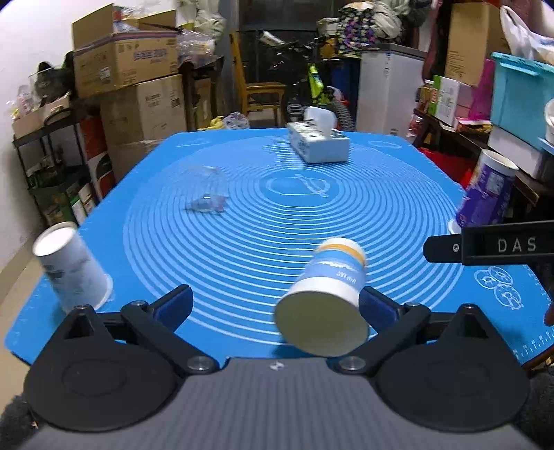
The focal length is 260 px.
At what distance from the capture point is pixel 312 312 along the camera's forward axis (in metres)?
0.160

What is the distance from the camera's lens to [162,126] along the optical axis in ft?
3.365

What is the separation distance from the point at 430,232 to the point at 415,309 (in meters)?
0.267

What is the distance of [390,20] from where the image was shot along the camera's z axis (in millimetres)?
1300

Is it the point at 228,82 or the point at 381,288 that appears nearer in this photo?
the point at 381,288

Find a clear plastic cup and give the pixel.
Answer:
[206,190]

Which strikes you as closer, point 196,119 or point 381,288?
point 381,288

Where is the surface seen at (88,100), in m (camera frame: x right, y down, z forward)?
(-0.825, -0.547, 0.805)

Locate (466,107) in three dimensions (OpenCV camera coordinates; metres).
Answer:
(0.777, -0.488, 0.768)

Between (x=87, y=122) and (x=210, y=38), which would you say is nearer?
(x=87, y=122)

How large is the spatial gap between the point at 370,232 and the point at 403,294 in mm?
100

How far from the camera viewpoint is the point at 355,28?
1561 mm

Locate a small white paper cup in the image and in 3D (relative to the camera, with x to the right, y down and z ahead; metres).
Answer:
[71,265], at (-0.181, 0.035, 0.173)

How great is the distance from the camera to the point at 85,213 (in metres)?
0.933

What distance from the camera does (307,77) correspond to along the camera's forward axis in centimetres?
139.7

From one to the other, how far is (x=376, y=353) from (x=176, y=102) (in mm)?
1335

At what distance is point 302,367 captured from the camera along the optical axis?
5.8 centimetres

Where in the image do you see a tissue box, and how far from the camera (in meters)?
[316,143], 0.450 meters

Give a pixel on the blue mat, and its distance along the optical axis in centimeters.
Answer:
(277, 222), 32.2 centimeters

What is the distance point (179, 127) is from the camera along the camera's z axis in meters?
1.184

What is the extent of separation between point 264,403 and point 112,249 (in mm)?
308
